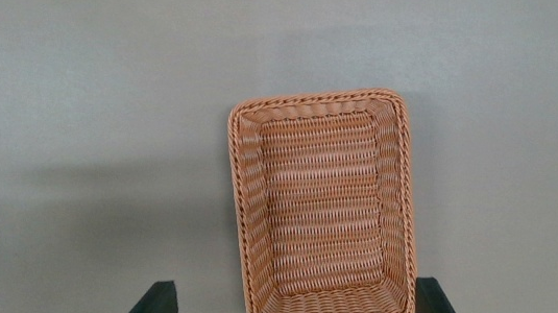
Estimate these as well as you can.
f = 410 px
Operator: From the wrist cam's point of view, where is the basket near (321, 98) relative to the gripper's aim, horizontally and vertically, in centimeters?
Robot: 1.2 cm to the right and 7.0 cm up
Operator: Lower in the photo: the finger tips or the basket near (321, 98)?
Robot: the finger tips
